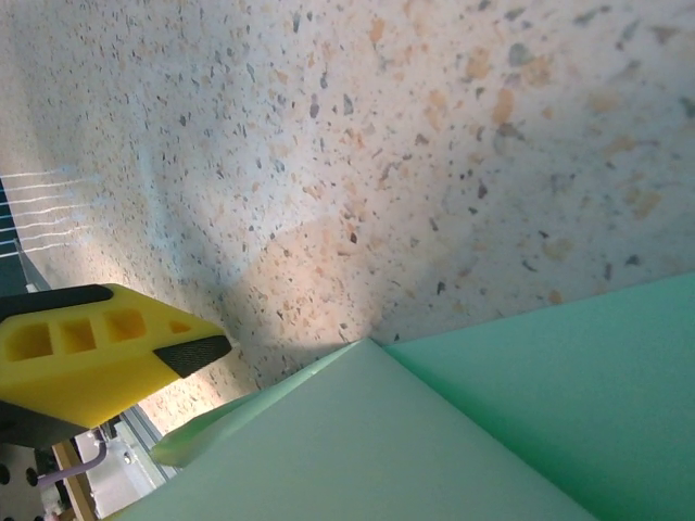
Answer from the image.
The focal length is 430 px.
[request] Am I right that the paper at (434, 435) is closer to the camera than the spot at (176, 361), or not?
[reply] Yes
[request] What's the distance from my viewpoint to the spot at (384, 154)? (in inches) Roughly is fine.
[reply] 3 in
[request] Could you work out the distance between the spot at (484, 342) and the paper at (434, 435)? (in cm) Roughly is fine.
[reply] 2 cm
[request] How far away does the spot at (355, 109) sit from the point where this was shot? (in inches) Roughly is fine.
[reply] 3 in
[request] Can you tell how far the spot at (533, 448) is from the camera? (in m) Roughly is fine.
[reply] 0.07 m
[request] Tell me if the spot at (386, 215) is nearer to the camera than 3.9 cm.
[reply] No
